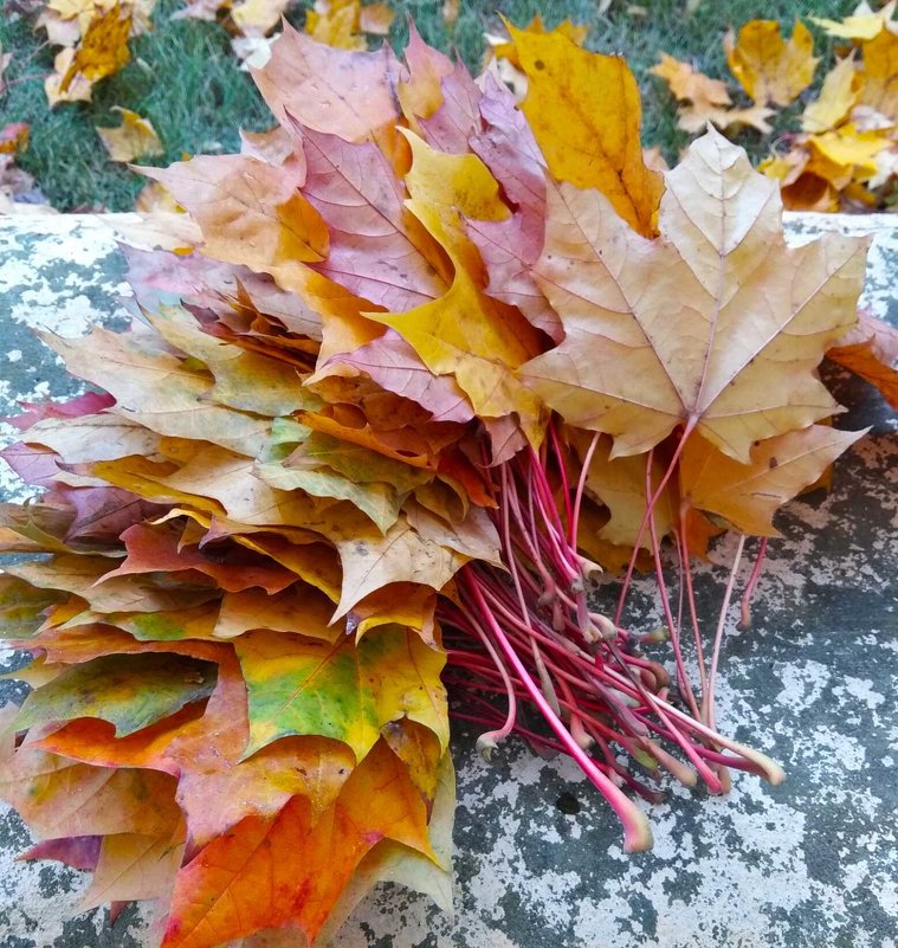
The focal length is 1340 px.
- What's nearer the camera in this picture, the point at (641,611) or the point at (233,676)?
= point at (233,676)
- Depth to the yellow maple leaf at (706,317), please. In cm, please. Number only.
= 47.8
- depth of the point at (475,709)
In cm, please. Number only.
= 50.4
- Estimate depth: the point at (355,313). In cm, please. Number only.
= 47.8
